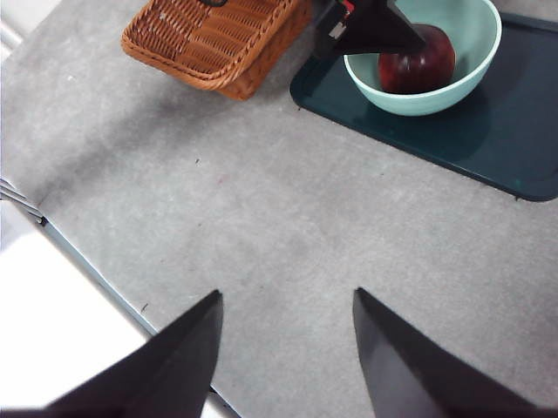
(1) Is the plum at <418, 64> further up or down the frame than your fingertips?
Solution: Up
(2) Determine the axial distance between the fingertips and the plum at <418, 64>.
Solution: 8.9 inches
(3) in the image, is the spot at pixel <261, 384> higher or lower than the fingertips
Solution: Lower
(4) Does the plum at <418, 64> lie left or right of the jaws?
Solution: Right
